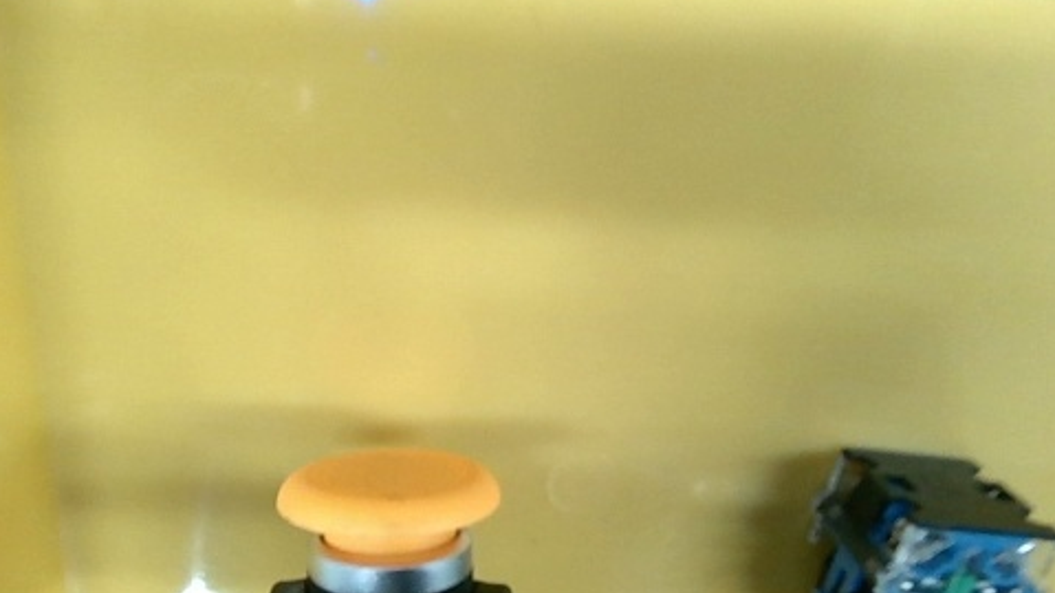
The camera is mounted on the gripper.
the yellow-orange cap @ column 386, row 505 estimated length (metres):
0.039
range to the yellow-orange cap @ column 386, row 505 (metres):
0.149
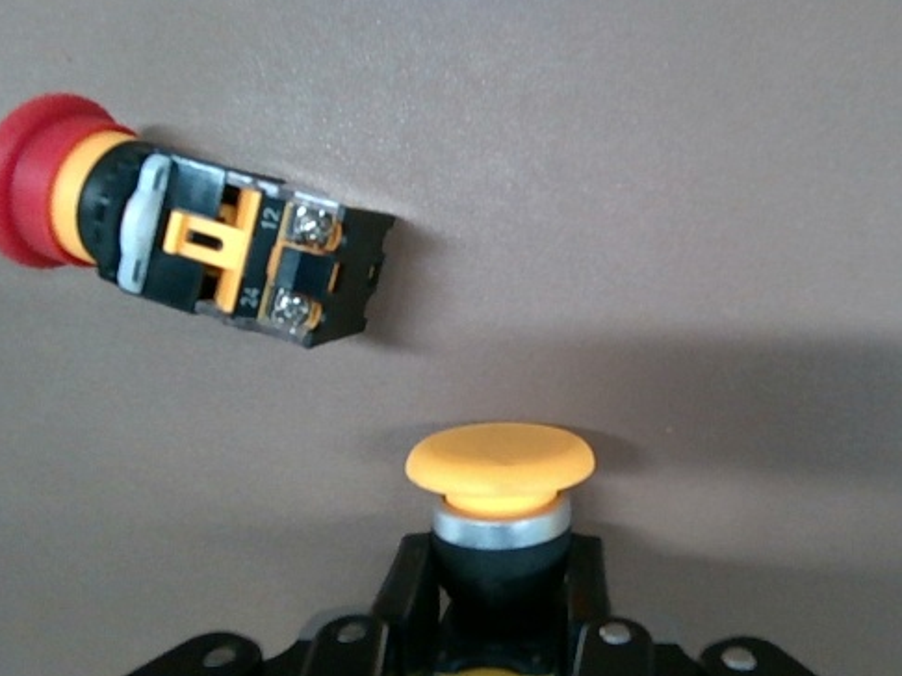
the yellow cap @ column 498, row 470 estimated length (metres):
0.039
range to the yellow cap @ column 498, row 470 (metres):
0.145
